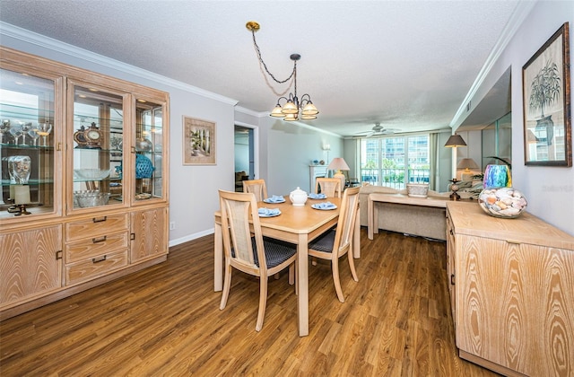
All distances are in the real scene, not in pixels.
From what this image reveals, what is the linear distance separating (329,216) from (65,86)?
2503 mm

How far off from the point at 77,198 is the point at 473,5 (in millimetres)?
3670

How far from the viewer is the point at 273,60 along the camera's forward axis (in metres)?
2.56

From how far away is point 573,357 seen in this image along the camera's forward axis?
1035 mm

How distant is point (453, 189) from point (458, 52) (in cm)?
160

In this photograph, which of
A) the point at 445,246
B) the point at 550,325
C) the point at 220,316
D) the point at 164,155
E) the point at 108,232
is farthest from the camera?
the point at 445,246

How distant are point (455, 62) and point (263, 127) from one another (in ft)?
11.3

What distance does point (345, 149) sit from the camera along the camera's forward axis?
9.12 m

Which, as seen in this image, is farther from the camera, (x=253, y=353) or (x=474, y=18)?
(x=474, y=18)

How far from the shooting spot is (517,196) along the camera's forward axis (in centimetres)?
141

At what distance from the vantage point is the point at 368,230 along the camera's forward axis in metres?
3.70

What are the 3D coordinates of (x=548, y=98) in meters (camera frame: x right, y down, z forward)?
(1.57, -0.54, 1.38)

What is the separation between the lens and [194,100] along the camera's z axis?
351 cm

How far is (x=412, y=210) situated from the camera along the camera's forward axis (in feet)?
11.7

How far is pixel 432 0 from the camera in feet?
5.45

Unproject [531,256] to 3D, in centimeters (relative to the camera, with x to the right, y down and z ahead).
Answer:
(119, 33, 112)

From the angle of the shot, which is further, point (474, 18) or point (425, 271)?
point (425, 271)

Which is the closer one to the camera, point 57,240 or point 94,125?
point 57,240

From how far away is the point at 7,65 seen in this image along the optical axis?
5.53 feet

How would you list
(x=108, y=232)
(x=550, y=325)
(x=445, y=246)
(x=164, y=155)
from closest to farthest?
(x=550, y=325)
(x=108, y=232)
(x=164, y=155)
(x=445, y=246)

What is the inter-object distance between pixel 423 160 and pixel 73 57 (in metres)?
8.75

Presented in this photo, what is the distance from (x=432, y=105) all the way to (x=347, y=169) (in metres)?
2.15

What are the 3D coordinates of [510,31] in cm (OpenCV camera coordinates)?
(194, -135, 199)
